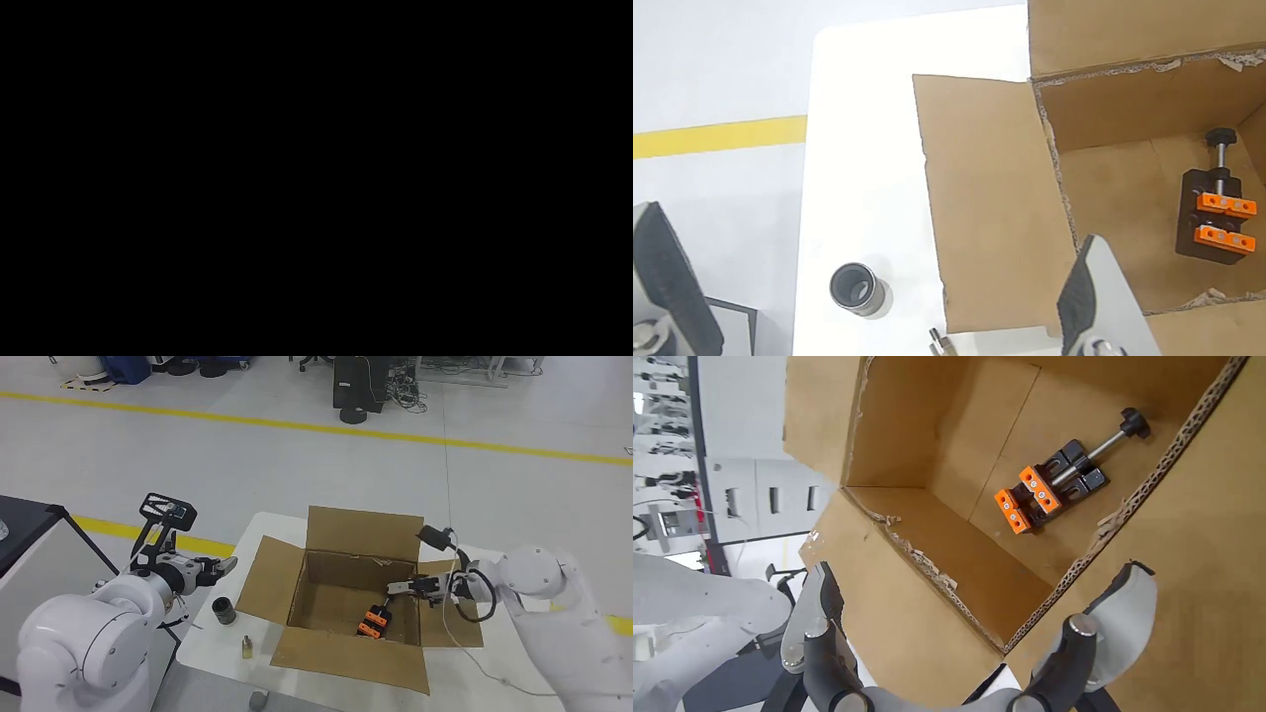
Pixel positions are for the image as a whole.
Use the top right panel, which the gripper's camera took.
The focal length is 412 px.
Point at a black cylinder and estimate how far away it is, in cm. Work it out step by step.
Position in the image: (859, 289)
Opposite edges: (842, 308), (873, 273)
Size in the image = √((873 − 842)² + (308 − 273)²) = 47 px
True size ≈ 5.0 cm
Depth = focal length × true size ÷ size in the image = 412 × 5.0 ÷ 47 = 43.8 cm
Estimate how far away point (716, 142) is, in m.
1.336
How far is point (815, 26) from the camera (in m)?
1.463
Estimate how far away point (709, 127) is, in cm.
136.1
